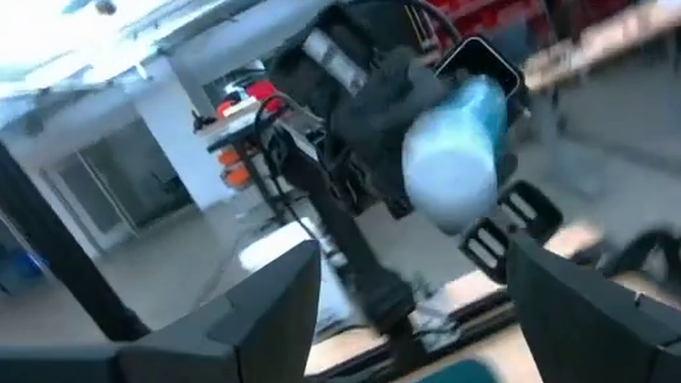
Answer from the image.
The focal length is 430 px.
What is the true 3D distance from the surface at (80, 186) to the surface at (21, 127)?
approx. 0.85 m
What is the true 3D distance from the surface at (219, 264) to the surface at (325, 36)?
approx. 4.01 m
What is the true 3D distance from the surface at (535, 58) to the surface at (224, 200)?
approx. 4.16 m
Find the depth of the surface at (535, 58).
approx. 2.62 m
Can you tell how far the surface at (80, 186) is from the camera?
approx. 5.28 m
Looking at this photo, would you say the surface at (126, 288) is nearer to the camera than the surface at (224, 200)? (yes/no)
yes
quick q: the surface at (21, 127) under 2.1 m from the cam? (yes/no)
no
